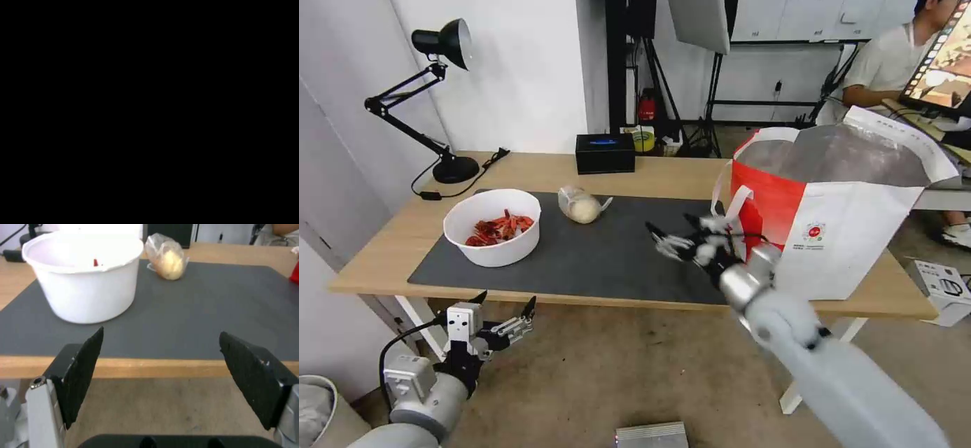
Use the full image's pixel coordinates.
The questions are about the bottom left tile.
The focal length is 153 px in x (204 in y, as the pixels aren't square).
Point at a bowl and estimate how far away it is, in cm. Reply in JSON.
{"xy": [81, 277], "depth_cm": 23.6}
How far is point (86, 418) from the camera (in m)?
0.987
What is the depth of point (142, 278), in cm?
44.7
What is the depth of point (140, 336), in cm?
28.6
